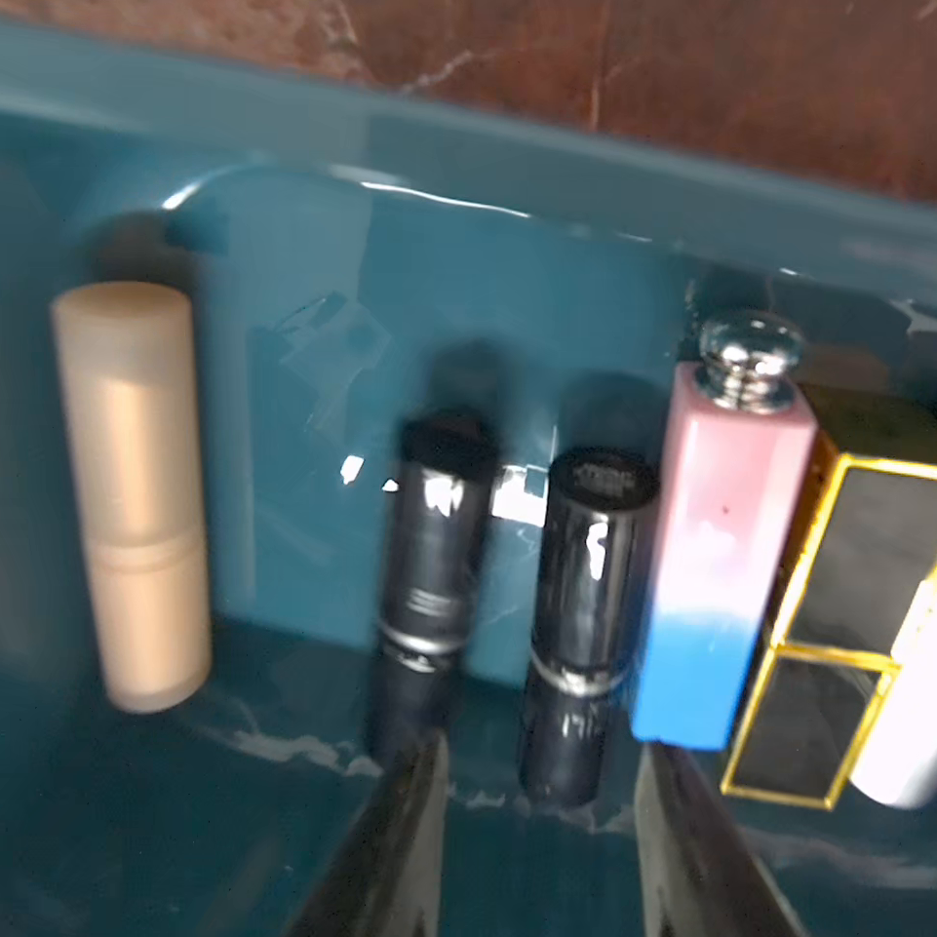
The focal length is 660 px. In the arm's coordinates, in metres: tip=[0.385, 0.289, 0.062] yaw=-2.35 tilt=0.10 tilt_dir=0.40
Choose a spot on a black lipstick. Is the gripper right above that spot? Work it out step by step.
Black lipstick: pixel (581, 618)
Where the gripper would land: (559, 621)
Gap right in the picture ~ 0.004 m
Gap up in the picture ~ 0.001 m
Picture right, in the arm's axes = (cos(yaw), sin(yaw)) = (cos(-2.35), sin(-2.35)) = (-0.703, -0.711)
Picture up, in the arm's axes = (-sin(yaw), cos(yaw)) = (0.711, -0.703)
Move = gap right * picture right + gap up * picture up = 0.004 * (-0.703, -0.711) + 0.001 * (0.711, -0.703) = (-0.002, -0.004) m
New position = tip + move = (0.385, 0.289) + (-0.002, -0.004) = (0.383, 0.285) m
Length of the move = sqrt((-0.002)**2 + (-0.004)**2) = 0.004 m
Lined up (within 0.02 m)? 0.004 < 0.02, so yes
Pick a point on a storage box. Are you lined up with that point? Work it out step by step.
Storage box: pixel (535, 148)
Where the gripper would land: (559, 621)
Gap right in the picture ~ 0.001 m
Gap up in the picture ~ 0.081 m
Picture right, in the arm's axes = (cos(yaw), sin(yaw)) = (cos(-2.35), sin(-2.35)) = (-0.703, -0.711)
Picture up, in the arm's axes = (-sin(yaw), cos(yaw)) = (0.711, -0.703)
Move = gap right * picture right + gap up * picture up = 0.001 * (-0.703, -0.711) + 0.081 * (0.711, -0.703) = (0.057, -0.058) m
New position = tip + move = (0.385, 0.289) + (0.057, -0.058) = (0.442, 0.231) m
Length of the move = sqrt(0.057**2 + (-0.058)**2) = 0.081 m
Lined up (within 0.02 m)? 0.081 >= 0.02, so no
